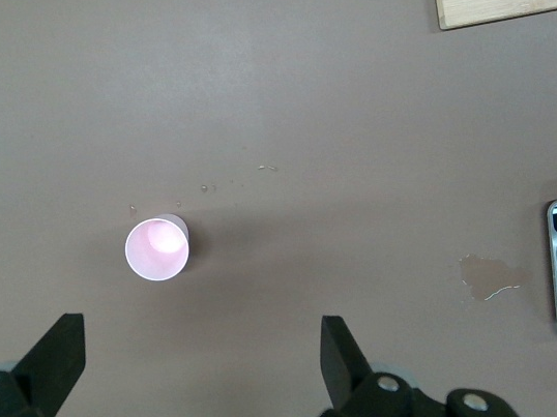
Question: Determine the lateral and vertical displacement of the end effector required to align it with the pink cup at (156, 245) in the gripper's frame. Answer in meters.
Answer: left by 0.092, down by 0.073

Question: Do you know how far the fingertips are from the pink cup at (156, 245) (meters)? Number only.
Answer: 0.405

